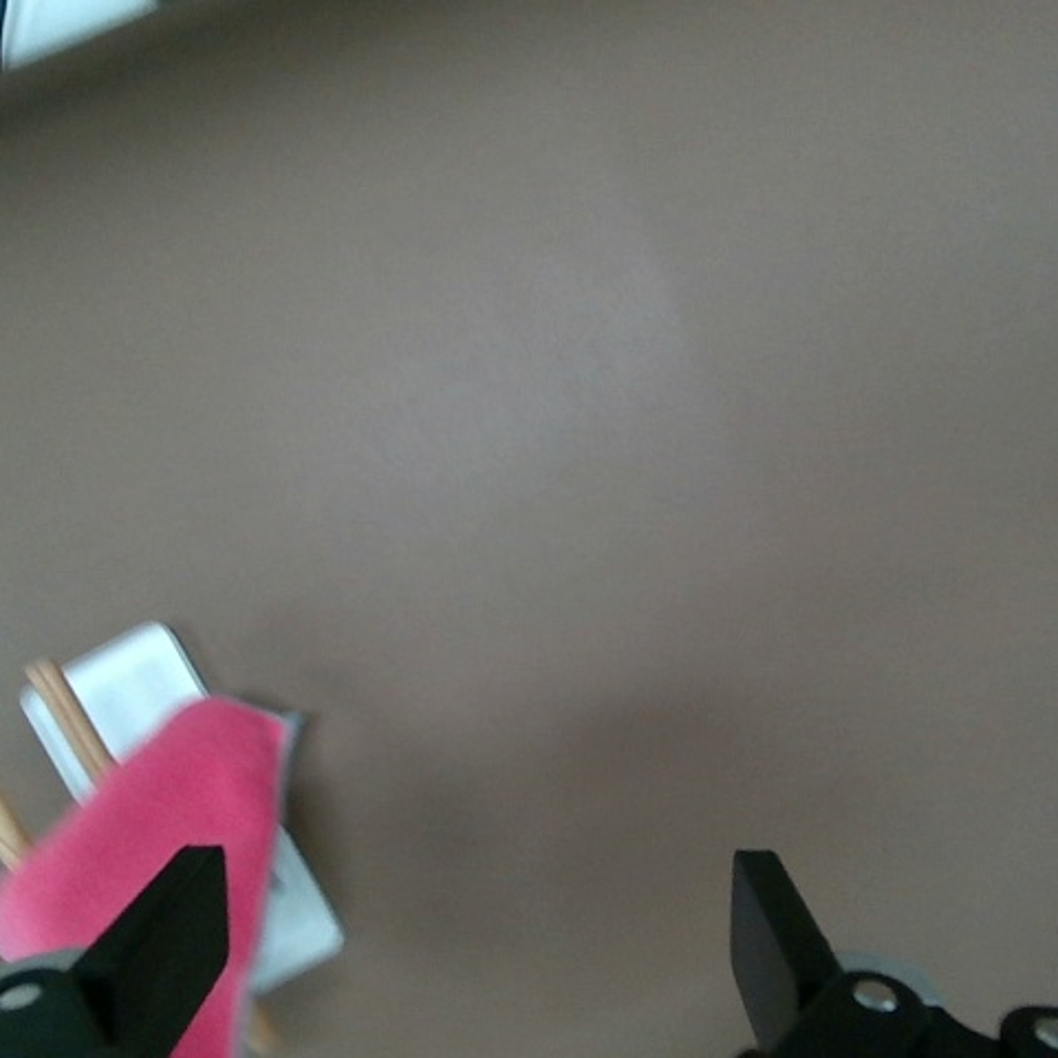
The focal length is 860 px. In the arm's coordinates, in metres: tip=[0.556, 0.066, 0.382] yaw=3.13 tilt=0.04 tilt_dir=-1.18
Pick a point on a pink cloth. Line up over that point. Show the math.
Pink cloth: pixel (206, 783)
Going straight down, the gripper lands at: (531, 603)
Error right in the image ≈ -0.162 m
Error up in the image ≈ -0.072 m
Image right, in the arm's axes = (cos(yaw), sin(yaw)) = (cos(3.13), sin(3.13)) = (-1.000, 0.012)
Image up, in the arm's axes = (-sin(yaw), cos(yaw)) = (-0.012, -1.000)
Move = error right × image right + error up × image up = -0.162 × (-1.000, 0.012) + (-0.072) × (-0.012, -1.000) = (0.163, 0.070) m
Goal = tip + move = (0.556, 0.066) + (0.163, 0.070) = (0.719, 0.136) m
Distance to move = √(0.163² + 0.070²) = 0.177 m
Lined up before moving (within 0.02 m)? 0.177 ≥ 0.02, so no
